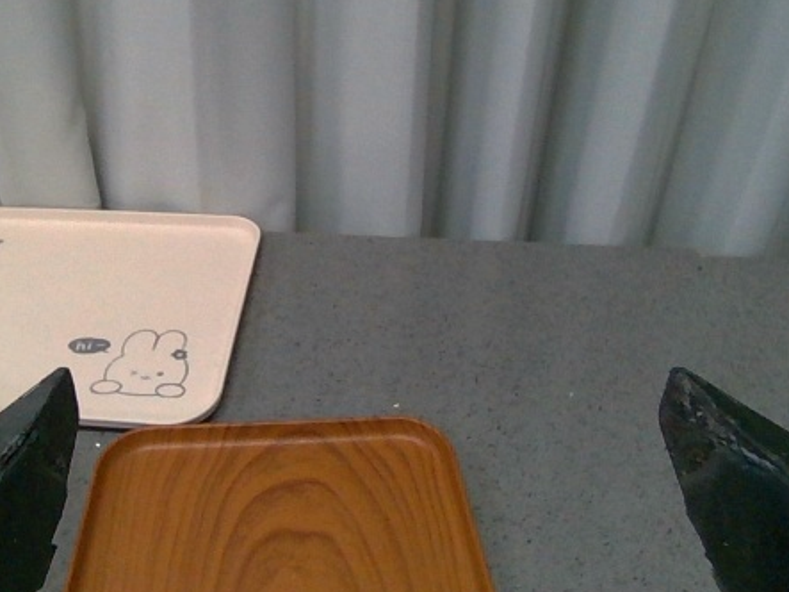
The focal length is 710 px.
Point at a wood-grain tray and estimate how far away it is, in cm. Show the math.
Pixel: (321, 530)
Opposite edges: (81, 531), (474, 531)
Size in the image = 474 - 81 = 393 px
Actual size ≈ 21.9 cm
Depth = focal length × actual size / size in the image = 710 × 21.9 / 393 = 39.6 cm
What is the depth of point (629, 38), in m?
0.59
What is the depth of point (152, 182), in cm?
66.8
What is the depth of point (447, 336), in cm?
55.2
